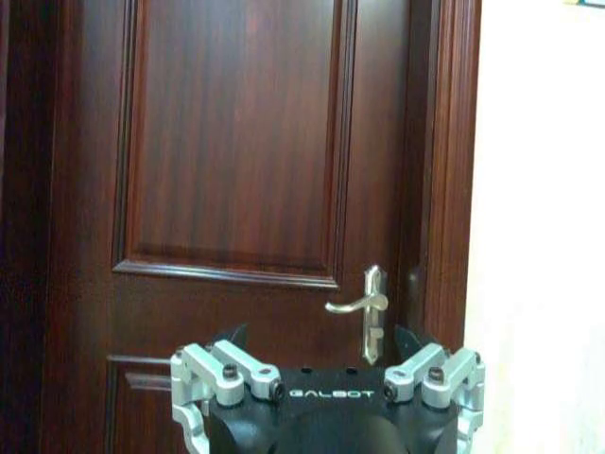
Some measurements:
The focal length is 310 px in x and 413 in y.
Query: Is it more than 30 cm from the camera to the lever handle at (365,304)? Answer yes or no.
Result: yes
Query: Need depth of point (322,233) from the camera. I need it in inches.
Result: about 24.2 in
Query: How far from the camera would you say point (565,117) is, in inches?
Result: about 21.7 in
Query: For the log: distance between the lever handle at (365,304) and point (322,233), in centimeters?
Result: about 13.2 cm
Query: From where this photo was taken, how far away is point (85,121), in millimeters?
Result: about 595 mm
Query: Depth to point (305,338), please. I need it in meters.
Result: about 0.603 m
